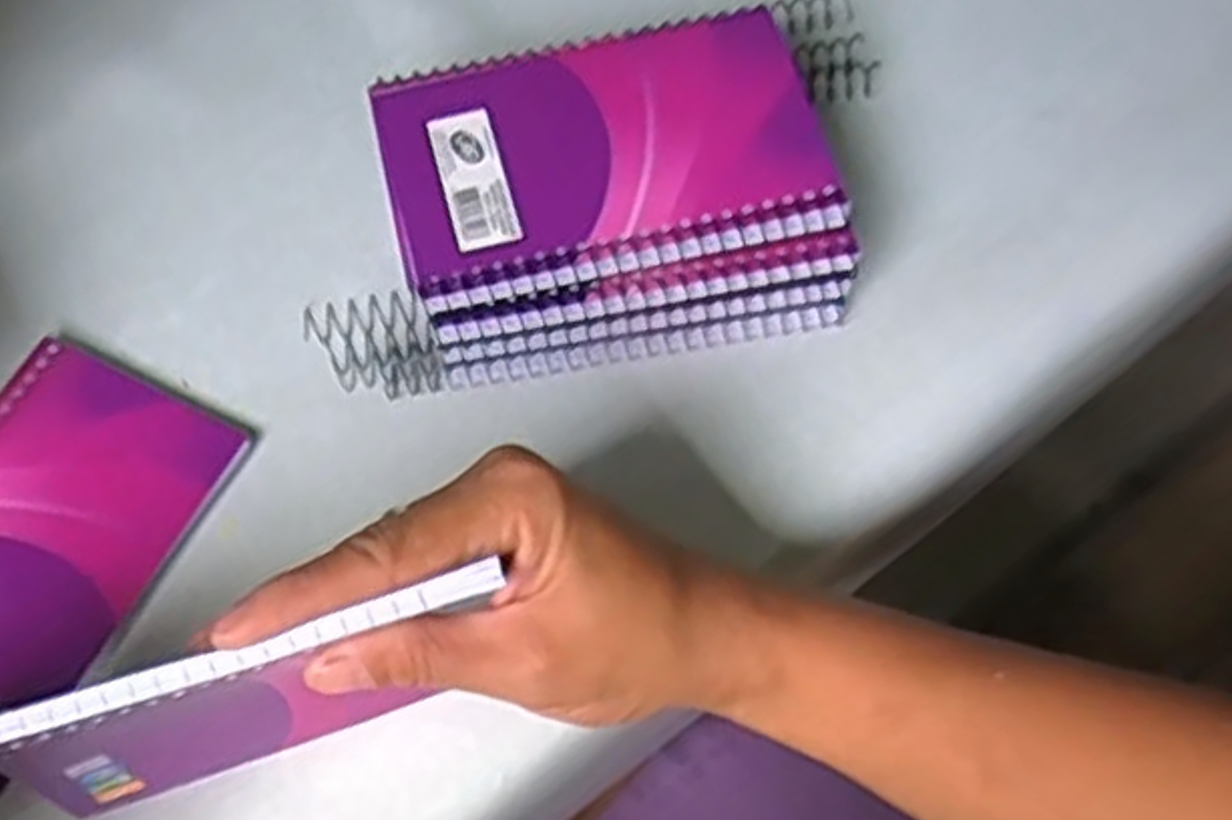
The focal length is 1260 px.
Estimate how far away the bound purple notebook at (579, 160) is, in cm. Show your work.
Edge pixels: (389, 202), (819, 118)
True size ≈ 13.5 cm
Apparent size = √((819 − 389)² + (202 − 118)²) = 438 px
Distance = focal length × true size / apparent size = 1260 × 13.5 / 438 = 38.8 cm
